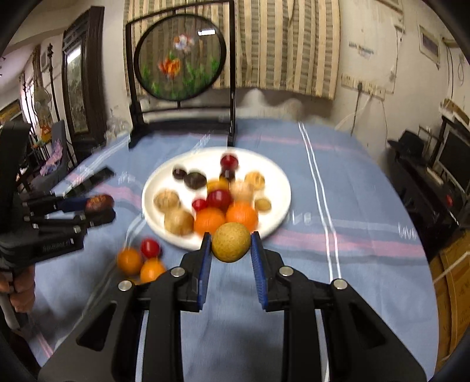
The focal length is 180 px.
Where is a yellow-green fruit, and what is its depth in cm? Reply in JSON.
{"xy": [231, 239], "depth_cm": 10.7}
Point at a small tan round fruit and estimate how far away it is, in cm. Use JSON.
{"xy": [165, 200], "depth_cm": 26.8}
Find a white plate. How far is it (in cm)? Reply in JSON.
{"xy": [204, 161], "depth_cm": 39.2}
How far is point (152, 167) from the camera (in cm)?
40.8
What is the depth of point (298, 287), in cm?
6.3
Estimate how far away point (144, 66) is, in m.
0.417
